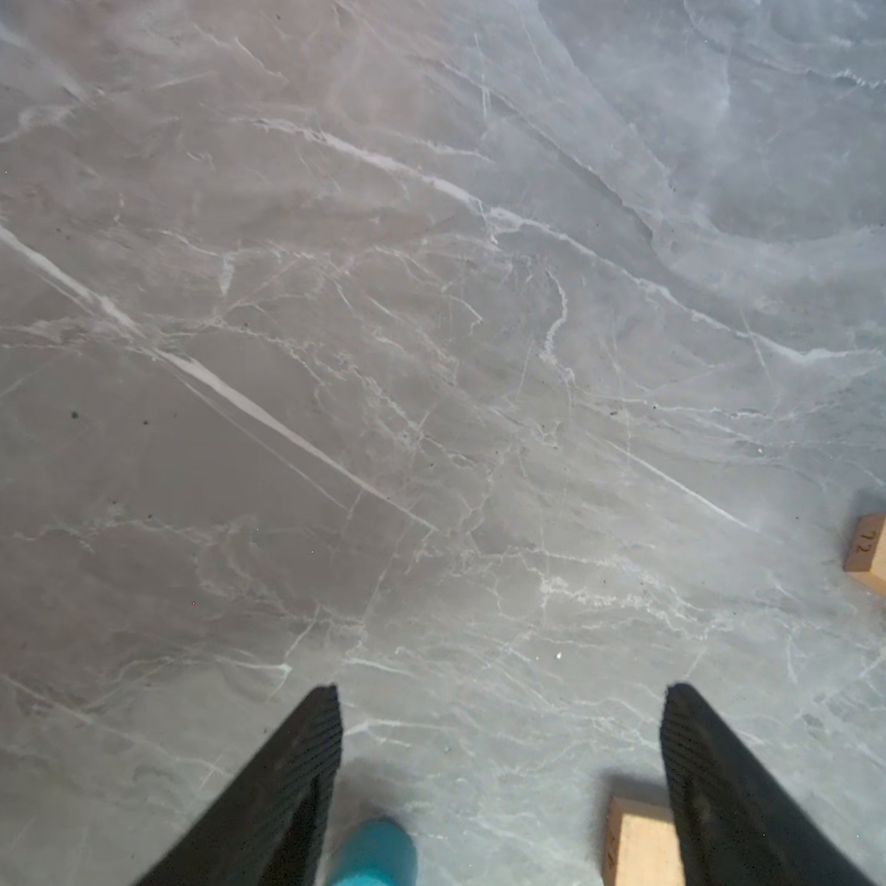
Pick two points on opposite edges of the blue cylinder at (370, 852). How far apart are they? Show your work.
Physical span ≈ 2.5 cm
Edge pixels: (335, 852), (415, 852)
Span in the image = 415 - 335 = 80 px
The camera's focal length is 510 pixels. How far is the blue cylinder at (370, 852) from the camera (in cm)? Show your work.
Distance from the camera = focal length × physical span / span in the image = 510 × 2.5 / 80 = 15.9 cm
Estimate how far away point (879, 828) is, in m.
0.181
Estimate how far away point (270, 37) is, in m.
0.254
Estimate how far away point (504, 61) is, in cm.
25.7
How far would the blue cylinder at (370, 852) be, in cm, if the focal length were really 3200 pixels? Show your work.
Distance from the camera = focal length × physical span / span in the image = 3200 × 2.5 / 80 = 100.0 cm
